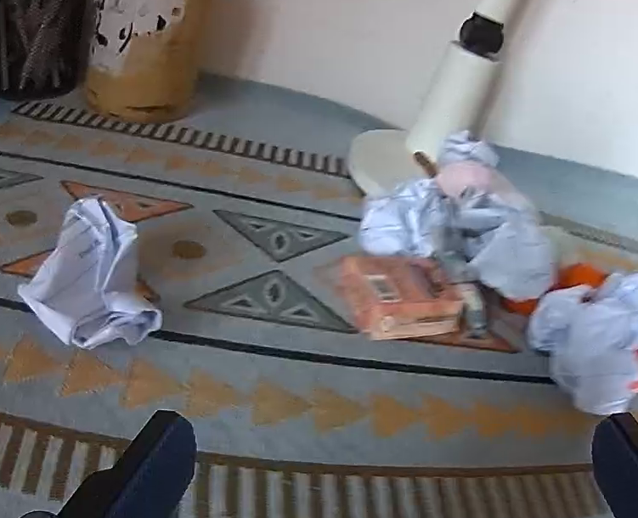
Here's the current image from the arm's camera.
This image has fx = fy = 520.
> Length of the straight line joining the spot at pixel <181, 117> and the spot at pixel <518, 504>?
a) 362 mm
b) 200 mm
a
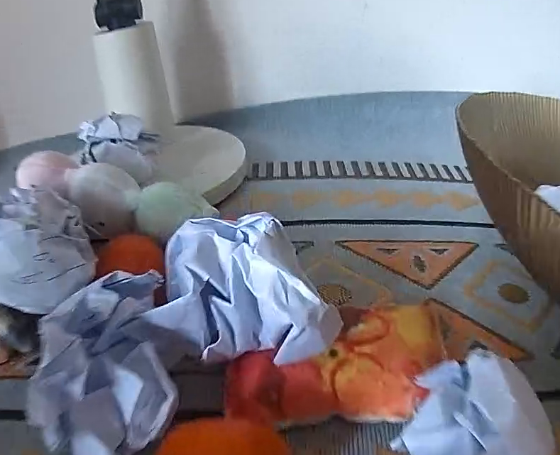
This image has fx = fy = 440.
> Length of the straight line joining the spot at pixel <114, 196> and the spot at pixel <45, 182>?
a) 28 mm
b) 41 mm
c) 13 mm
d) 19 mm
b
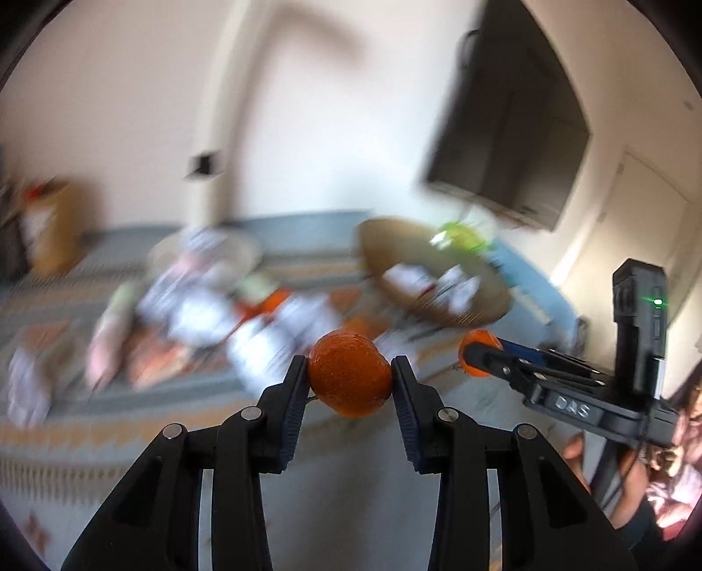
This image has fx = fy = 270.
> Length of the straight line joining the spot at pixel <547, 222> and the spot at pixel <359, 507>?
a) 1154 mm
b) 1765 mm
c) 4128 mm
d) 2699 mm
a
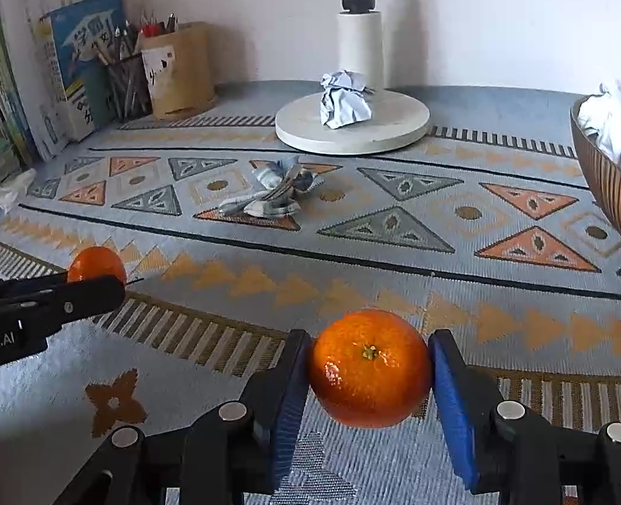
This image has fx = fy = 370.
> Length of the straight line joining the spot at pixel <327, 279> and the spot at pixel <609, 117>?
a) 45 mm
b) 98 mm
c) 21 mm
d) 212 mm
d
